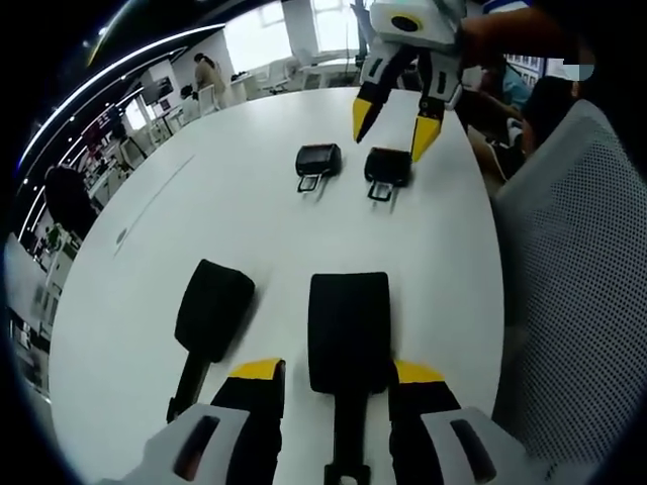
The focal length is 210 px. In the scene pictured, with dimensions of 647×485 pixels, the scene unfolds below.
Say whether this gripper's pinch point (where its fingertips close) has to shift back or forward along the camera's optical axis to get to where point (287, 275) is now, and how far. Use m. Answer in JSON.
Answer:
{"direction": "forward", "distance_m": 0.060}

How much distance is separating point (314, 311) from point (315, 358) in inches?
1.11

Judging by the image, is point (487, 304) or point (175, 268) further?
point (175, 268)

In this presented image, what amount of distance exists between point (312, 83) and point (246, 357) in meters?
2.448

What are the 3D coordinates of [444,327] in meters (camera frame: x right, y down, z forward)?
(0.080, 0.051, 0.137)

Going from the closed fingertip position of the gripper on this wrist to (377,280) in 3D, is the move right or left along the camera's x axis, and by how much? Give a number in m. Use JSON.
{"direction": "right", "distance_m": 0.023}

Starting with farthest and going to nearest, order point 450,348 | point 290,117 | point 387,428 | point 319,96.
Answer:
point 319,96 > point 290,117 > point 450,348 > point 387,428

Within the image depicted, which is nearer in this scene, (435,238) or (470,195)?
(435,238)

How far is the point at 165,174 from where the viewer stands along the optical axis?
0.355 metres

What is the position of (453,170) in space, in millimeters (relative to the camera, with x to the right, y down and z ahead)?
(154, -114, 230)

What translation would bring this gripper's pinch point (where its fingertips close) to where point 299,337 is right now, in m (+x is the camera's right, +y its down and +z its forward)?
(-0.028, -0.001, 0.031)

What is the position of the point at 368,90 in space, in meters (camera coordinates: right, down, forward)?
(0.035, -0.174, 0.170)

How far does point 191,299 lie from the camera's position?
0.451ft

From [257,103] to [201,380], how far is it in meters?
0.765

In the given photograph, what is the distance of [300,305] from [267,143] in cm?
29.7

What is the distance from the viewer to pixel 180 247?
213mm

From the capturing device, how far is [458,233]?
0.178m

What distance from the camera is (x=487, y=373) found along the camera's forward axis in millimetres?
111

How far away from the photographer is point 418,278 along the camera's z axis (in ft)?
0.527

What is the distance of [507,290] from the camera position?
16.4 centimetres

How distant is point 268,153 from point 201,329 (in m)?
0.276

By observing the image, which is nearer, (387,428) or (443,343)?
(387,428)

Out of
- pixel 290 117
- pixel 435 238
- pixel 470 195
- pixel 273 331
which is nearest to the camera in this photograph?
pixel 273 331

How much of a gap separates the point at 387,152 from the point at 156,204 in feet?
1.292

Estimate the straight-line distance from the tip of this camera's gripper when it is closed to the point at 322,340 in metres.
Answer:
0.015

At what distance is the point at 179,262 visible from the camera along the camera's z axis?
7.90 inches

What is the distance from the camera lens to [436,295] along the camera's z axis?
15.1 centimetres
